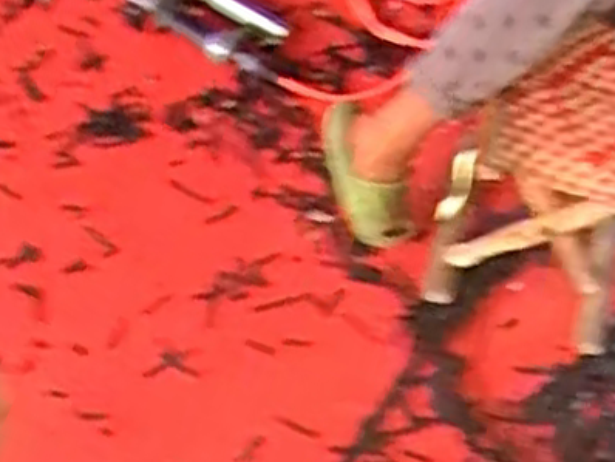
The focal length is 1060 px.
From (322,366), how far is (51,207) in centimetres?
47.1

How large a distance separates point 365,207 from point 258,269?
17.8 cm

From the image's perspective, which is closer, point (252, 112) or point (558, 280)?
point (558, 280)

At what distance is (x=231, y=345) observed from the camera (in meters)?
1.424

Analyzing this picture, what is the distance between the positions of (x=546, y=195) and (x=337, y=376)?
0.359m

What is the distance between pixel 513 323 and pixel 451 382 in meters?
0.143

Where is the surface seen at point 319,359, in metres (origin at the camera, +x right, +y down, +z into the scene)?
(0.015, 0.169, 1.414)

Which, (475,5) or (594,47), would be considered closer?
(475,5)

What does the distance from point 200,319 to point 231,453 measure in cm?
20.1

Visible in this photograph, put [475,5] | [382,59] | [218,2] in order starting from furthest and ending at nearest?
[218,2] > [382,59] > [475,5]

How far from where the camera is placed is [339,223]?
5.073 feet

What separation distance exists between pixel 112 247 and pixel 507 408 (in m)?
0.595

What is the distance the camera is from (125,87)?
1.696 metres

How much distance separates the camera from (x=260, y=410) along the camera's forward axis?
1.367m

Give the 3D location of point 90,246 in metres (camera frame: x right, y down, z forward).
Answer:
(-0.310, 0.022, 1.514)

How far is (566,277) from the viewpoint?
1420mm

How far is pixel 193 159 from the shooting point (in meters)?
1.608

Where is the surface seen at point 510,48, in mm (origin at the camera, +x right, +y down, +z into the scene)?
(217, -194, 1130)

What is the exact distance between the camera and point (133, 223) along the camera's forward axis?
159.3 centimetres

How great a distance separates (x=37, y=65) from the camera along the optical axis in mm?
1751

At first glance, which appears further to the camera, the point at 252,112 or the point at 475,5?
the point at 252,112

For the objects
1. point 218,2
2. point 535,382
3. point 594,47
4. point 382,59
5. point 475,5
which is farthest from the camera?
point 218,2

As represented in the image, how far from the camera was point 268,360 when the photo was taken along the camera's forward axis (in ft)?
4.640
